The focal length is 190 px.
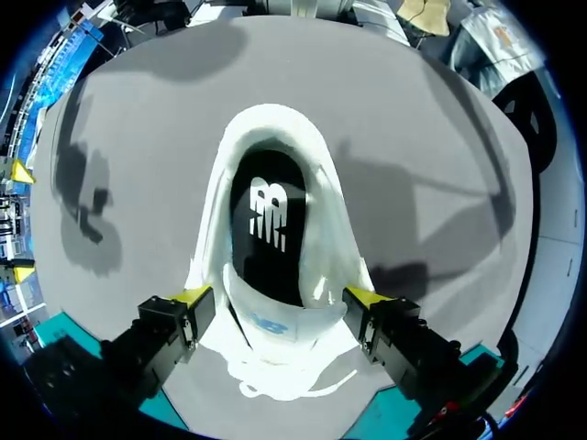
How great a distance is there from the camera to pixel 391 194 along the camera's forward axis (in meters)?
0.20

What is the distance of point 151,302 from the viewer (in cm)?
6.2

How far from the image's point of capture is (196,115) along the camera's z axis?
0.18 meters

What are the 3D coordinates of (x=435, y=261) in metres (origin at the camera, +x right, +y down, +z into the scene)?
(0.201, 0.057, 0.202)

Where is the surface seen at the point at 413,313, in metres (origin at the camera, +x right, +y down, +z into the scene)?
(0.053, 0.039, 0.062)

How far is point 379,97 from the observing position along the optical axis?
18.7 cm

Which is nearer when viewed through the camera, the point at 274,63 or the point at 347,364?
the point at 274,63

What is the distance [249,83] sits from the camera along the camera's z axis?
183mm

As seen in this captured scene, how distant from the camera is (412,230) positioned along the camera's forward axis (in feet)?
0.65

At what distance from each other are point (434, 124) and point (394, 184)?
128 mm

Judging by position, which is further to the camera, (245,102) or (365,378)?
(365,378)

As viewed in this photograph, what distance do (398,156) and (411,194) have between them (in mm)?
48

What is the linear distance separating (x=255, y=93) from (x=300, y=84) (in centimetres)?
5.3

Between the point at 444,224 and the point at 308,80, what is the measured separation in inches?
9.97

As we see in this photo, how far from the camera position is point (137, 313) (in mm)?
196

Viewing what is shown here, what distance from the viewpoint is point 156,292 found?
19.5 centimetres

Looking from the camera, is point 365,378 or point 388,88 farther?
point 365,378

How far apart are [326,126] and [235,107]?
0.10m

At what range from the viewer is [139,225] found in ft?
0.62

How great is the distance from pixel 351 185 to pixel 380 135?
7.3cm

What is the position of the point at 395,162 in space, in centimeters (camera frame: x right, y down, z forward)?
(12.5, -6.6, 19.3)
